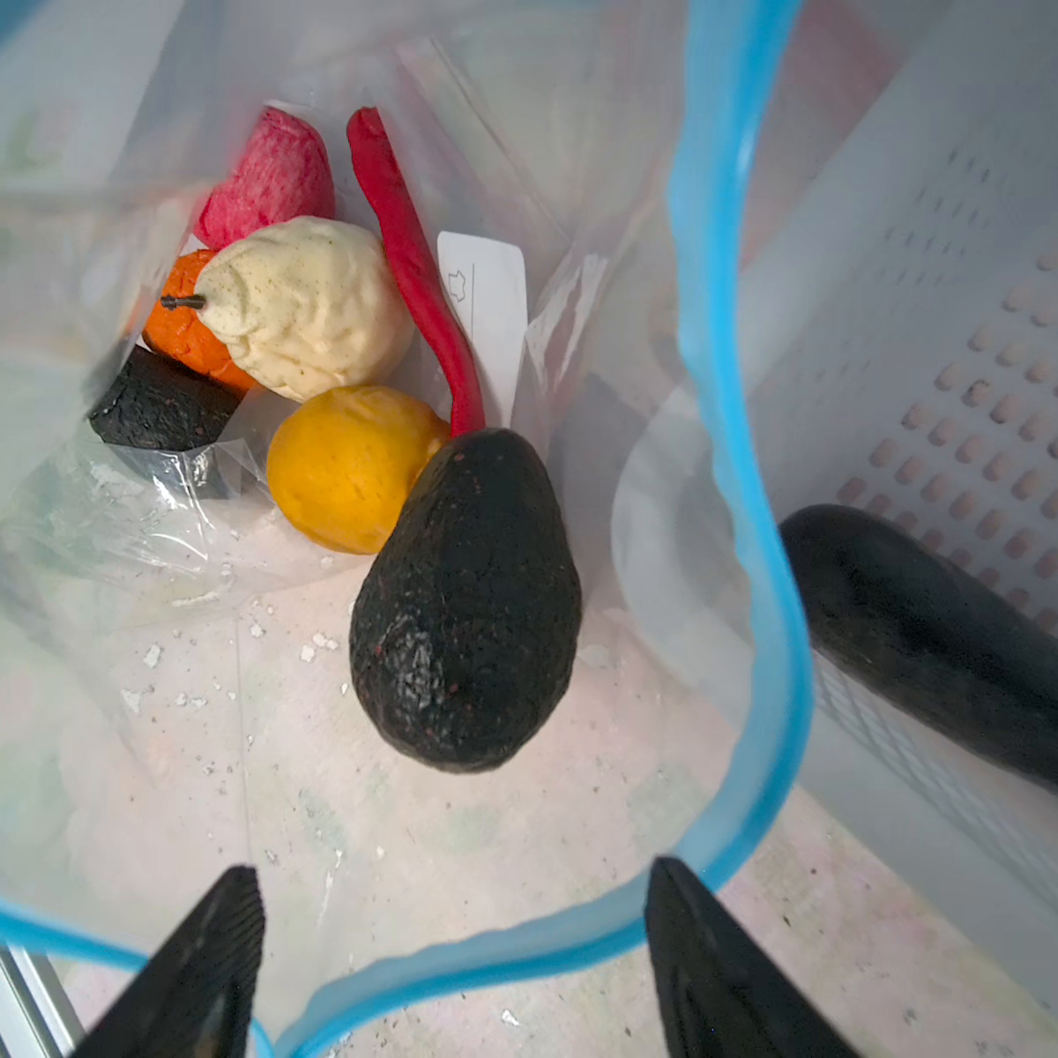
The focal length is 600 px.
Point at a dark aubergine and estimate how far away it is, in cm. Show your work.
Pixel: (933, 641)
Endpoints: (975, 753), (1053, 639)
Size in pixels = sqrt((1053 - 975)^2 + (753 - 639)^2) = 138 px
Actual size: about 3.7 cm
Distance from the camera = focal length * actual size / size in pixels = 600 * 3.7 / 138 = 16.1 cm
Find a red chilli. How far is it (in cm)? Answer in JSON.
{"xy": [439, 324], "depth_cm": 22.8}
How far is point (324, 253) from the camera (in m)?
0.21
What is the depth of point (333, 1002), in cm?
25.2
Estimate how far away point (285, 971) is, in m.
0.27
